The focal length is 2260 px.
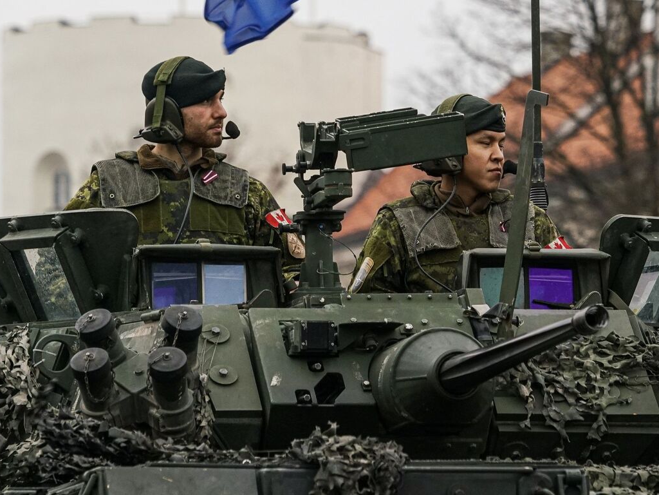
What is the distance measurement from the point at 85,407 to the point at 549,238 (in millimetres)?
4524

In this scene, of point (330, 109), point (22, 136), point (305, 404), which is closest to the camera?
point (305, 404)

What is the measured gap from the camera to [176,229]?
14.5 metres

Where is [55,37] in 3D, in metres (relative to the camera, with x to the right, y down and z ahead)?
(-7.27, -5.58, 60.05)

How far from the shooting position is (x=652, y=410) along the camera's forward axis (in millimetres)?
12576

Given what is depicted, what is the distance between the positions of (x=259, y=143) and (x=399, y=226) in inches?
1604

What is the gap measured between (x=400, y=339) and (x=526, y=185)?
1.09 m

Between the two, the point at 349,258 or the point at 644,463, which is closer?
the point at 644,463

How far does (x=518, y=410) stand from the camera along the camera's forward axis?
12.4m

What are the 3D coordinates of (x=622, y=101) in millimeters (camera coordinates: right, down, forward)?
(5546, -2758, 42664)

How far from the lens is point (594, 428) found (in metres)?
12.4

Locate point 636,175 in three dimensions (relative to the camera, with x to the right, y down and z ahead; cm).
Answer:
(552, -129, 4054)

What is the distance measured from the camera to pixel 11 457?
11.4 metres

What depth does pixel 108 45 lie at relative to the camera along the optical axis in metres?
58.2

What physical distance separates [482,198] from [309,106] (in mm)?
38952

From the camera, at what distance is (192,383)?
1177 centimetres

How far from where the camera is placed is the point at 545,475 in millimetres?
10521

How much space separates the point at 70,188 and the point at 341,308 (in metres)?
51.8

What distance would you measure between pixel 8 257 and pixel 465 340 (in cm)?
332

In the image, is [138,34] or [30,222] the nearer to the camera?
[30,222]

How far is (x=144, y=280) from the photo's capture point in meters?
13.2

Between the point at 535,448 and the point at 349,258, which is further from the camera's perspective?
the point at 349,258

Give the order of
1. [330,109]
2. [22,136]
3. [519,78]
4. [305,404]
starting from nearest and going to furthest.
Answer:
[305,404]
[519,78]
[330,109]
[22,136]
